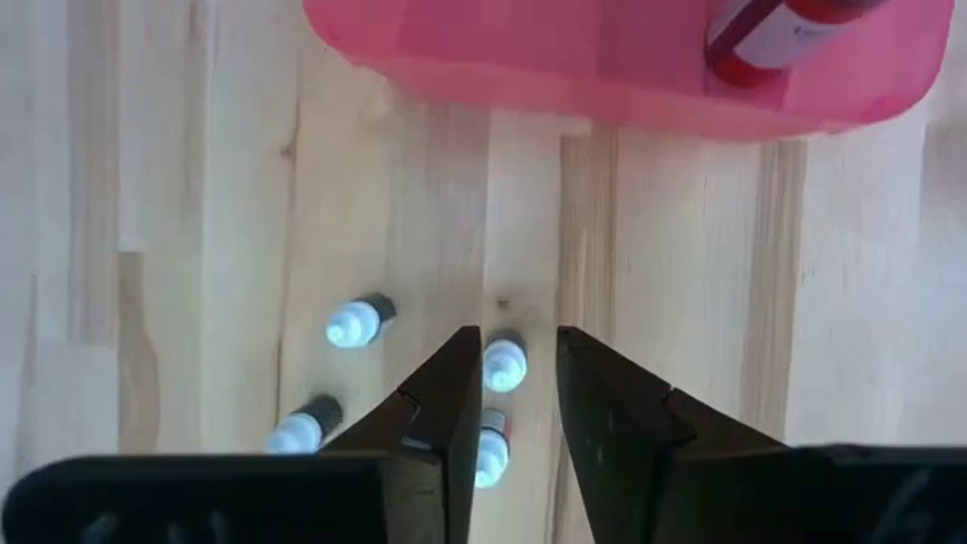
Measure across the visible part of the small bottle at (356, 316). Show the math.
Physical size ~ 1.8 cm
Edge pixels: (344, 304), (376, 336)
Size in pixels = sqrt((376 - 344)**2 + (336 - 304)**2) = 45 px
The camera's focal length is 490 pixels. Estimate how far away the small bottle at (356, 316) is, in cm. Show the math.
Depth = focal length * physical size / size in pixels = 490 * 1.8 / 45 = 19.6 cm
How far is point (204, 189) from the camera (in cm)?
22.9
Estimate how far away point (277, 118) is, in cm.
22.4
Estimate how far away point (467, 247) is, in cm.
21.8
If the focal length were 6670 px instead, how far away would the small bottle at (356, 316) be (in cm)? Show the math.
Depth = focal length * physical size / size in pixels = 6670 * 1.8 / 45 = 266.8 cm
